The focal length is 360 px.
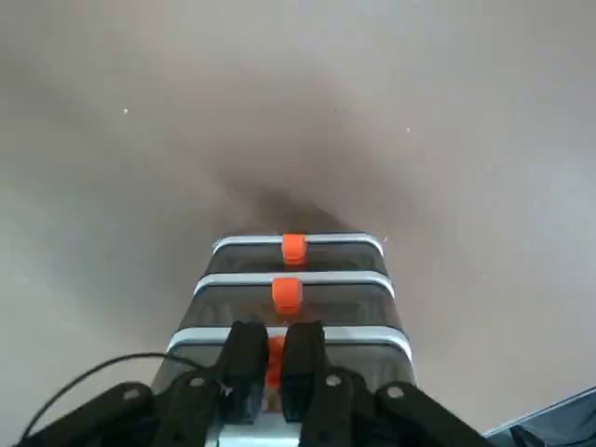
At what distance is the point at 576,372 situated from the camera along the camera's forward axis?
1.084 ft

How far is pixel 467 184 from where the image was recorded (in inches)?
9.86

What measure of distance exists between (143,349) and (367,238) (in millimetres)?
240

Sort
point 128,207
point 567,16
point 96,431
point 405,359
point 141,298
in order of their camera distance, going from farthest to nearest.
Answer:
1. point 141,298
2. point 128,207
3. point 567,16
4. point 405,359
5. point 96,431

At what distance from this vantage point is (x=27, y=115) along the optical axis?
243mm

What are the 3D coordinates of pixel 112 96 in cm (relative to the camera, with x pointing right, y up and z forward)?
(-12.3, 8.6, 23.4)

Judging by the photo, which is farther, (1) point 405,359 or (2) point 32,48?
(2) point 32,48

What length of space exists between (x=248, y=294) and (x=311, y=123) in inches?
4.61

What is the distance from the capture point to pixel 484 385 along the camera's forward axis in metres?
0.345

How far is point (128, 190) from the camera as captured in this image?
0.871 ft

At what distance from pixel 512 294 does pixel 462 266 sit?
53 millimetres

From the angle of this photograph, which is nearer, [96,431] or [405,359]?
[96,431]

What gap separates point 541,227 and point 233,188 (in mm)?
228

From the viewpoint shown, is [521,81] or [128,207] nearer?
[521,81]

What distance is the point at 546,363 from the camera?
1.074ft

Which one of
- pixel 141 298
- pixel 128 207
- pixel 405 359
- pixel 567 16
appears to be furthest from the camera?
pixel 141 298

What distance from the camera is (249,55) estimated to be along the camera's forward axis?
21.9 cm

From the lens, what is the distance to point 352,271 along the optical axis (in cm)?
23.1

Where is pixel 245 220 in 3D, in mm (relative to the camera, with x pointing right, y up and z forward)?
(-42, 5, 273)

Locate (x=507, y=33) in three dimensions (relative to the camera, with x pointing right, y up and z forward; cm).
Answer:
(12.0, 11.2, 20.6)

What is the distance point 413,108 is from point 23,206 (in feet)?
0.973

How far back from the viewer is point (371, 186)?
0.837 ft

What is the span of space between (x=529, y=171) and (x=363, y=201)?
0.373ft
